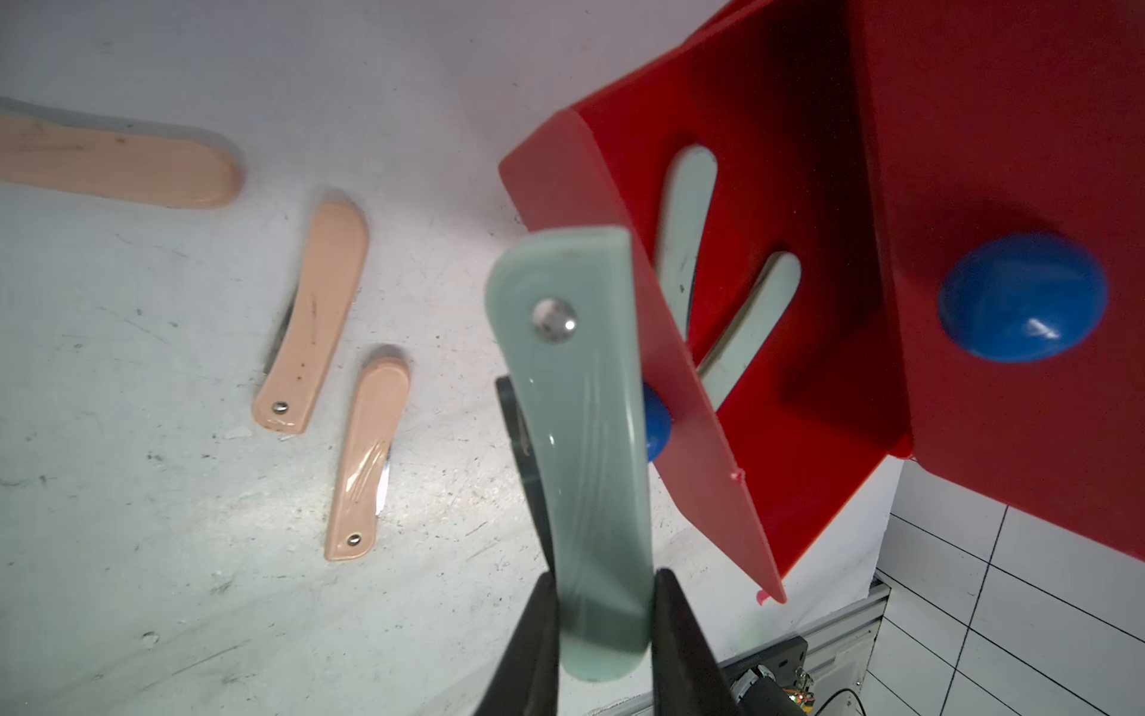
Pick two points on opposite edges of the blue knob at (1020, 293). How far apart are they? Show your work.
Real size: about 3.0 cm
Edge pixels: (1002, 238), (1042, 358)
Apparent size = sqrt((1042 - 1002)^2 + (358 - 238)^2) = 126 px
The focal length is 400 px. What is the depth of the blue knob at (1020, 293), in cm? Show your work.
Distance = focal length * real size / apparent size = 400 * 3.0 / 126 = 9.5 cm
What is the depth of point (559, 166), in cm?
10.4
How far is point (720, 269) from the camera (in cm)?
19.6
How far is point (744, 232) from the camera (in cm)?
19.5
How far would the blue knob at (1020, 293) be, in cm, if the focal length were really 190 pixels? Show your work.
Distance = focal length * real size / apparent size = 190 * 3.0 / 126 = 4.5 cm
